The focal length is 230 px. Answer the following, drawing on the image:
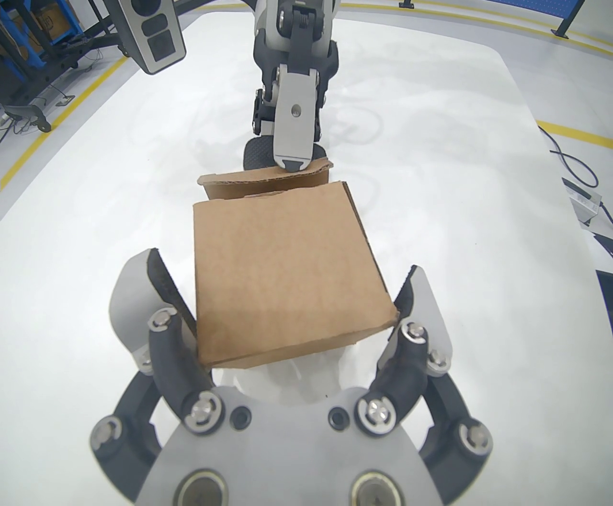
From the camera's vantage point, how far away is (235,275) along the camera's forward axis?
0.099 m

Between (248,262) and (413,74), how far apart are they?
40.6 cm

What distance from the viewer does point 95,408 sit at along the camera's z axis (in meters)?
0.142

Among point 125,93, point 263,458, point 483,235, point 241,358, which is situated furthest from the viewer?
point 125,93

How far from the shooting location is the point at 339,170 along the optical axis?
23.7 cm

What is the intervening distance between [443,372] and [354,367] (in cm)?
8.4

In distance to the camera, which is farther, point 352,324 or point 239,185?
point 239,185

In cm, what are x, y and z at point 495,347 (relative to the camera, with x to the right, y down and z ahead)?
(14.8, 6.6, 15.9)

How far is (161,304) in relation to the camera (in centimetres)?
8.6

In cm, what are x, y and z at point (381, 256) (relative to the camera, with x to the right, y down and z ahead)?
(7.5, -0.1, 19.3)

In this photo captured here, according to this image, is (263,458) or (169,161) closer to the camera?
(263,458)

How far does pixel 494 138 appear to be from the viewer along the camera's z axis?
0.262 m

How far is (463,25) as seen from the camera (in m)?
1.776

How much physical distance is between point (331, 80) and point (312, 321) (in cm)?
35.6

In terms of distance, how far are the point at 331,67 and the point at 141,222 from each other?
0.655 ft

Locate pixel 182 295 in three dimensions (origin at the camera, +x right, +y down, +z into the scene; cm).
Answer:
(-8.7, 3.0, 17.9)

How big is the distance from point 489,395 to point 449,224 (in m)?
0.138

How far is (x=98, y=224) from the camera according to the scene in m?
0.210

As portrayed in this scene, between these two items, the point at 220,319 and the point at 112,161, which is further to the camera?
the point at 112,161

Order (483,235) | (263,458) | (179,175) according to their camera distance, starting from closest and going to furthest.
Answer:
1. (263,458)
2. (483,235)
3. (179,175)

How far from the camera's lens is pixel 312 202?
11.7cm

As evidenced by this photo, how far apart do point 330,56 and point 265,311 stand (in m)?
0.141

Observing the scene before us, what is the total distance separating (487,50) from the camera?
37.1 centimetres
